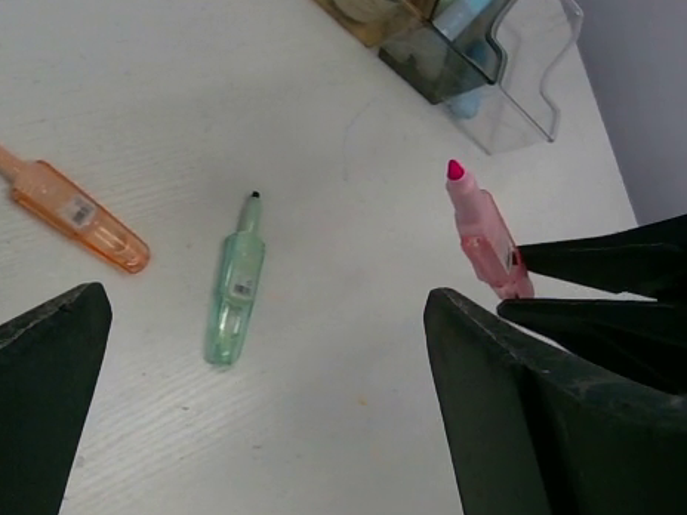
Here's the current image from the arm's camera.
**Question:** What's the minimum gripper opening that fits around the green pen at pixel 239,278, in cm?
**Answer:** 2.6 centimeters

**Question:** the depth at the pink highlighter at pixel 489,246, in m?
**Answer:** 0.221 meters

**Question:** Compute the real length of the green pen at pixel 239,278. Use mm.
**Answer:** 116 millimeters

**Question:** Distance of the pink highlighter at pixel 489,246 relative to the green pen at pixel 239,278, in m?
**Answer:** 0.187 meters

